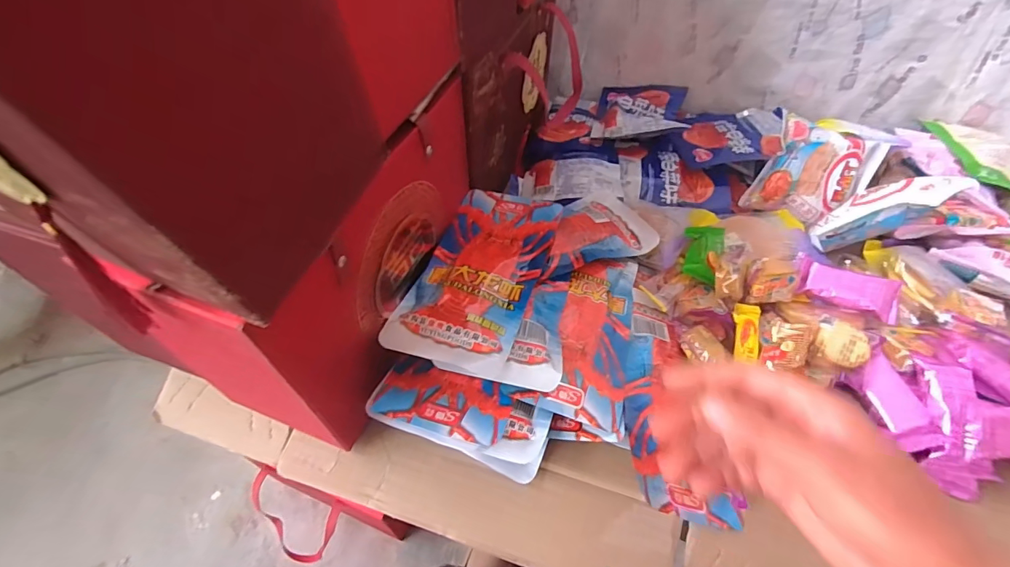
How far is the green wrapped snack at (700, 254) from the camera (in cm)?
44.5
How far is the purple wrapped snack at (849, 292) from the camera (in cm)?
43.0
